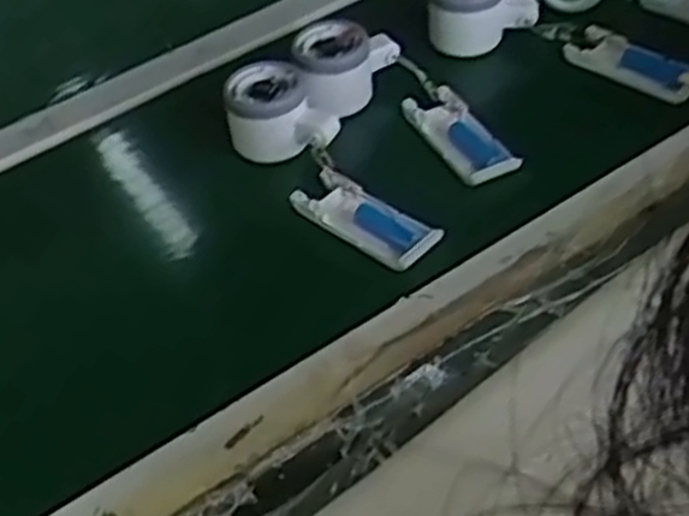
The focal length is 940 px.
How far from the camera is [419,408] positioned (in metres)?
0.528

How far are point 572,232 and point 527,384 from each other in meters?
0.129

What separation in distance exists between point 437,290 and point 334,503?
0.529ft

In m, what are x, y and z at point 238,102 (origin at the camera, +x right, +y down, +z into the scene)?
(-0.075, -0.110, 0.668)

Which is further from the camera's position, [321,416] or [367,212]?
[367,212]

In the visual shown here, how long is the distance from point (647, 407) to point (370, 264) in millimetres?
191

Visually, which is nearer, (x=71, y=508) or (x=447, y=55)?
(x=71, y=508)

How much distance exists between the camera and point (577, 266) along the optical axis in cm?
59.4

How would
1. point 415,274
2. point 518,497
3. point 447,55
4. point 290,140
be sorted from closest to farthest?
1. point 518,497
2. point 415,274
3. point 290,140
4. point 447,55

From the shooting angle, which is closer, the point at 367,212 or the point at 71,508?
the point at 71,508

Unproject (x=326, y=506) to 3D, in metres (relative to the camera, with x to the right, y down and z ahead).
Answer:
(-0.009, 0.130, 0.490)

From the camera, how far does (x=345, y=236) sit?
63.2 centimetres

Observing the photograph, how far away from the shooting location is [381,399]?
534mm

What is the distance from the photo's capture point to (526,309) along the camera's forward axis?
57.4 centimetres

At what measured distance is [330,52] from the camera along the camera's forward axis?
707mm

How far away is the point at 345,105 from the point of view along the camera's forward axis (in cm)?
71.7

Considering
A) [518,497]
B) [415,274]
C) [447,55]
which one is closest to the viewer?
[518,497]

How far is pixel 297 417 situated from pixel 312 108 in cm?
25.0

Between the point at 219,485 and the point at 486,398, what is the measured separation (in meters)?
0.156

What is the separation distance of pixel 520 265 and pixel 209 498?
244 mm

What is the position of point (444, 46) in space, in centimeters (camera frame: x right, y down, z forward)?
(8.0, -17.1, 77.3)

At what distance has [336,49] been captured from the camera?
706 mm

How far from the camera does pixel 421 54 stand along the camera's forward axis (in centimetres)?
75.3
